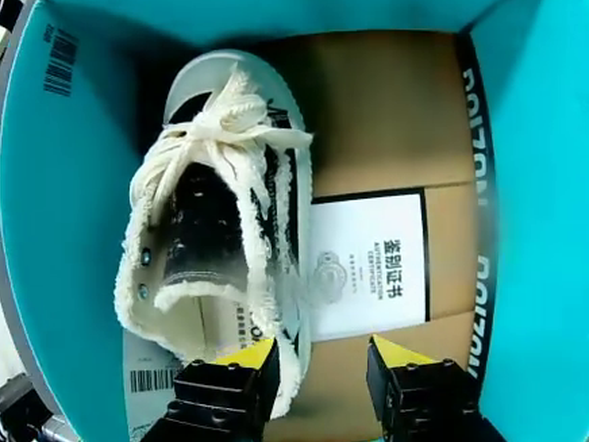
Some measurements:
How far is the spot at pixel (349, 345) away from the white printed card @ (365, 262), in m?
Best guess: 0.072 m.
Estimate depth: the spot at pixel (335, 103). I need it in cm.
The depth is 20.7 cm.
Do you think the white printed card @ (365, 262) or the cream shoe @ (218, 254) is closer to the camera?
It's the cream shoe.
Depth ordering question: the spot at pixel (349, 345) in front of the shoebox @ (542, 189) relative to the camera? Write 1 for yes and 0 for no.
0
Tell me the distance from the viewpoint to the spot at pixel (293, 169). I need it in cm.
The depth is 17.0 cm.
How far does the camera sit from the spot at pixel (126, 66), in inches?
6.4 in, roughly.
